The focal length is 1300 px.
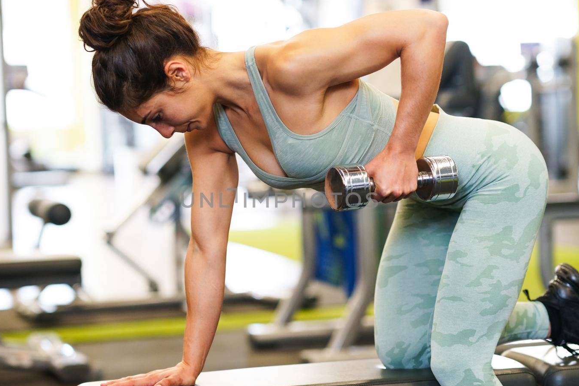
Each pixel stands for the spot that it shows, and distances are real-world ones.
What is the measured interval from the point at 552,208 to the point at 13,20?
16814 millimetres

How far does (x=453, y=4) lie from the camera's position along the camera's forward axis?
21725 millimetres

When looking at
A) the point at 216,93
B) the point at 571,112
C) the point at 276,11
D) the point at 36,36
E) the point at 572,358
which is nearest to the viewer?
the point at 216,93

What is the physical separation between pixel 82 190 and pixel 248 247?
8.81 meters

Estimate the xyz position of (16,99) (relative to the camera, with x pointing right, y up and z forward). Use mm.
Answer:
(-5088, 1737, 24228)

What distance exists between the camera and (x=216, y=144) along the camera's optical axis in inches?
111

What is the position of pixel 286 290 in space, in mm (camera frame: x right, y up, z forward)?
(-19, -653, 8677)

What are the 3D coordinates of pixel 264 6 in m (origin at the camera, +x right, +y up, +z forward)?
(-0.30, 2.17, 15.13)

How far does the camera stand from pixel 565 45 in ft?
26.1

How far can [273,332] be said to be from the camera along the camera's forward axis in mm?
6298

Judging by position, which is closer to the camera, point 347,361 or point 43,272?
point 347,361

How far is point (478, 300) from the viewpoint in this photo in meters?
2.61

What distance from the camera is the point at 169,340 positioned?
21.5 feet

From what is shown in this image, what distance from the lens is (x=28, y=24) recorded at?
2278 centimetres

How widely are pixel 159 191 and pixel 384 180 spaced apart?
5.03m

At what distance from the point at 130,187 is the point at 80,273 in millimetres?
5521

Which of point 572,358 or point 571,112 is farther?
point 571,112

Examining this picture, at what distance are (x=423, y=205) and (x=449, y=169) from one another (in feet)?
2.07

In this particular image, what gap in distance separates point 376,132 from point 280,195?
210cm

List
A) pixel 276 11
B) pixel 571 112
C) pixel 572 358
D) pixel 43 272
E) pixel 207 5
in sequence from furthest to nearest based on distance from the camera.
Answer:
pixel 207 5 → pixel 276 11 → pixel 571 112 → pixel 43 272 → pixel 572 358

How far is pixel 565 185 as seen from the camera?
7973mm

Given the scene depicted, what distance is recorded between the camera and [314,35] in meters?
2.45
